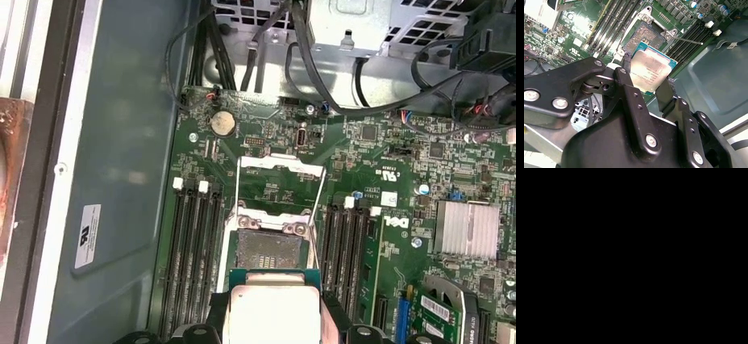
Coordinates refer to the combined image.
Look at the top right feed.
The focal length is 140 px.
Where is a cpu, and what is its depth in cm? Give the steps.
Location: (650, 71)
Edges: (631, 60), (664, 79)
Size in the image = √((664 − 631)² + (79 − 60)²) = 38 px
Actual size ≈ 4.1 cm
Depth = focal length × actual size ÷ size in the image = 140 × 4.1 ÷ 38 = 15.1 cm
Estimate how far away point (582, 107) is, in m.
0.264
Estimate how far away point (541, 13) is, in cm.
21.1
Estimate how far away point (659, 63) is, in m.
0.142
